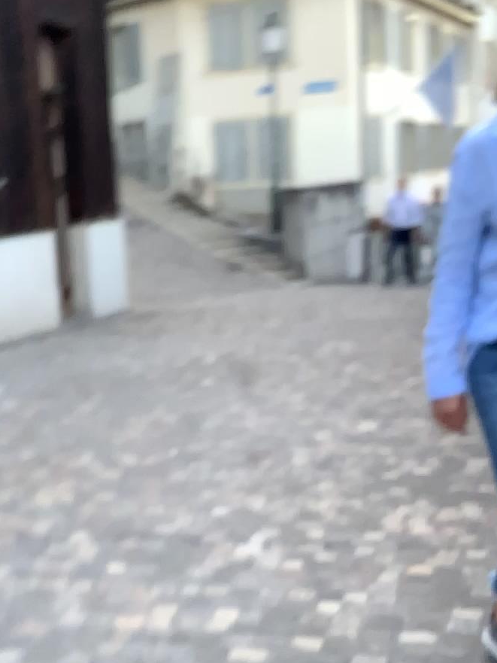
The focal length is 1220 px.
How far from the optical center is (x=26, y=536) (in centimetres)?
446

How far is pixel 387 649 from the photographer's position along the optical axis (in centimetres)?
328

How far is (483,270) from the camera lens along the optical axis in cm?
277

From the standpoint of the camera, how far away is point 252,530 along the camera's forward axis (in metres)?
4.44

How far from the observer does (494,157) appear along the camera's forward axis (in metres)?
2.80

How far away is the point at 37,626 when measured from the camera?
11.7ft
